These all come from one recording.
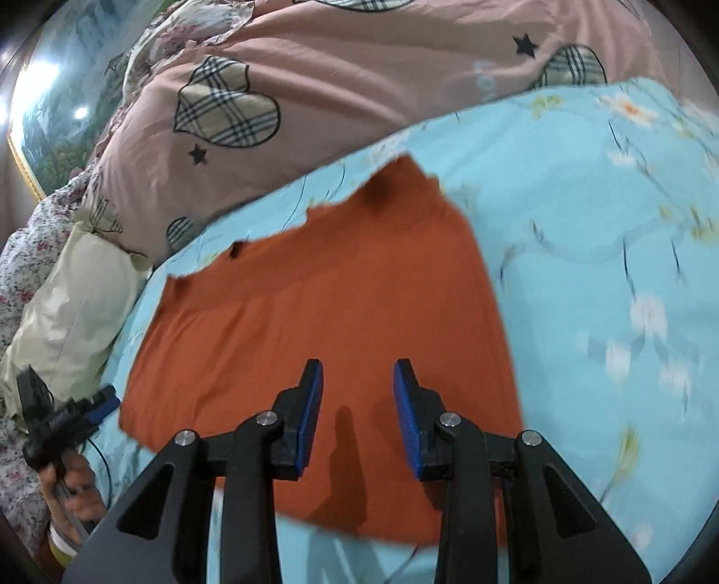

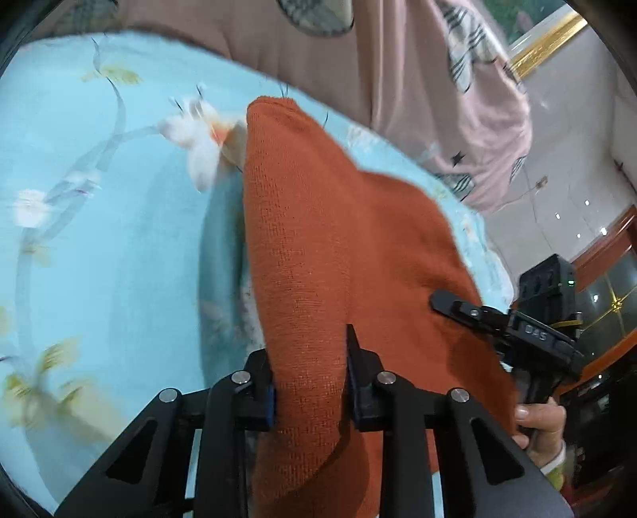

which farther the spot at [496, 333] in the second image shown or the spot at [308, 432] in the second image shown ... The spot at [496, 333] in the second image shown.
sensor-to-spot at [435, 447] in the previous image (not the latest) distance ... 71 mm.
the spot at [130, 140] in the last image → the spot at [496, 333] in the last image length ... 305 mm.
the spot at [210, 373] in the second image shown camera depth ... 121 mm.
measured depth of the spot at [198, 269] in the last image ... 136 mm.
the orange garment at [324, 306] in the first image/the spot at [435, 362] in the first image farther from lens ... The orange garment at [324, 306] in the first image.
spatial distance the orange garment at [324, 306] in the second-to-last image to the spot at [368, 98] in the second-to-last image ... 312 mm.
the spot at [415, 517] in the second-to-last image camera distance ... 100 mm.
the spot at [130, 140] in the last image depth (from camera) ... 123 mm.
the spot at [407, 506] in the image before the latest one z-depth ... 106 mm.
